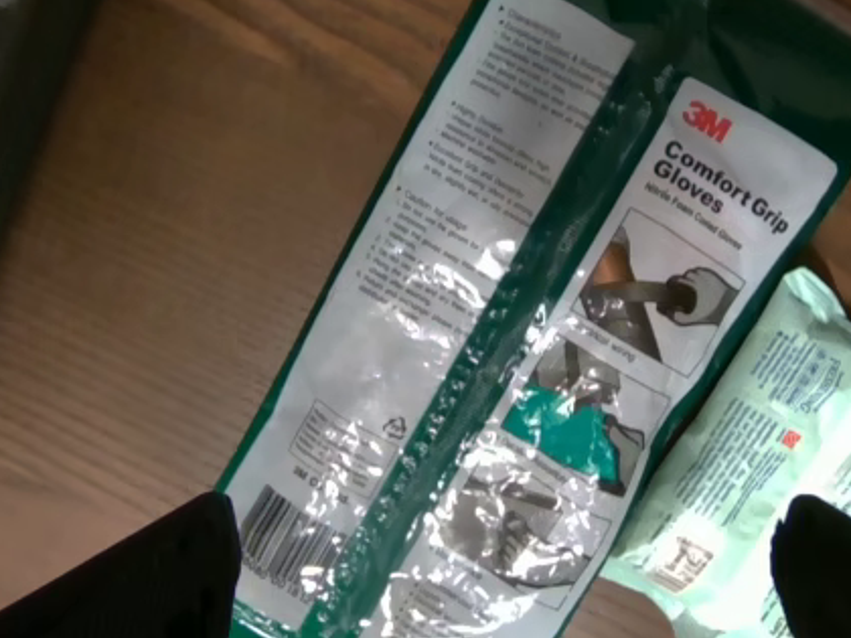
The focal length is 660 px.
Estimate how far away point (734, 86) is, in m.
0.21
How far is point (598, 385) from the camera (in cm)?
22.0
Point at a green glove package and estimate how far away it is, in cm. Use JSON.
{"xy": [651, 114], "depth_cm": 21.1}
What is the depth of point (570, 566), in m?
0.23
